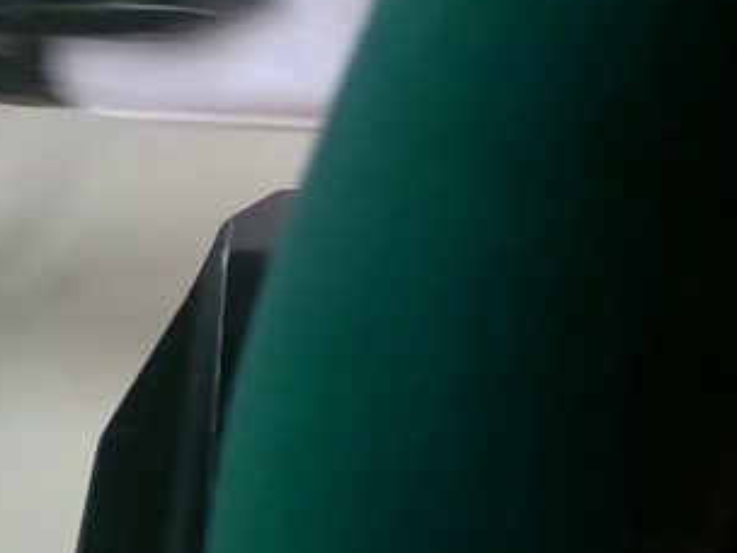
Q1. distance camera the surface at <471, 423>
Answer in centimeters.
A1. roughly 6.0 centimeters

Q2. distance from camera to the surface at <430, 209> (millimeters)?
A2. roughly 61 millimeters

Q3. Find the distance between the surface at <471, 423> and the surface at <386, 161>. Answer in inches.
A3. roughly 0.7 inches

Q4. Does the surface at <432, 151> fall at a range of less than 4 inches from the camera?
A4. yes

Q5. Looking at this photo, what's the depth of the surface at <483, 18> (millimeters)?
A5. roughly 58 millimeters

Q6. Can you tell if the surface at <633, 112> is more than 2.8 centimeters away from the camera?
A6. yes

